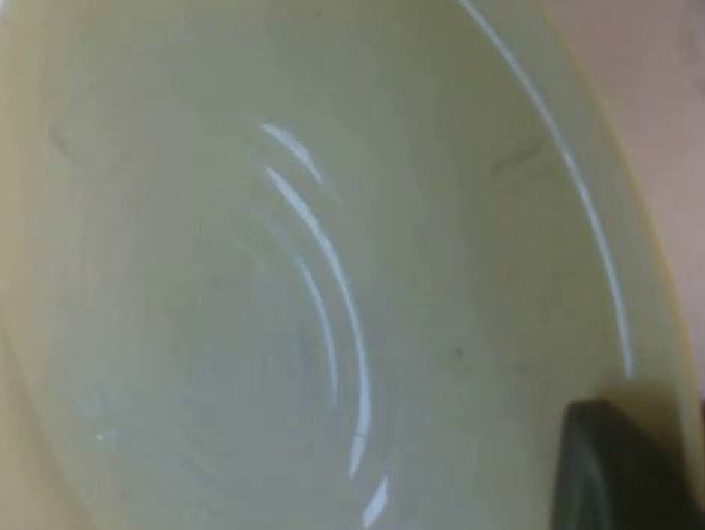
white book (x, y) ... No white book in this image
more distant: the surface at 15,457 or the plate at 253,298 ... The surface at 15,457
